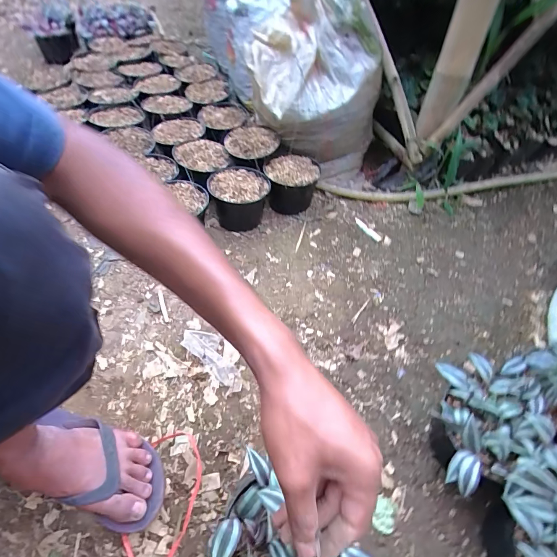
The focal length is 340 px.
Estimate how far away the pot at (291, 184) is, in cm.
90.1
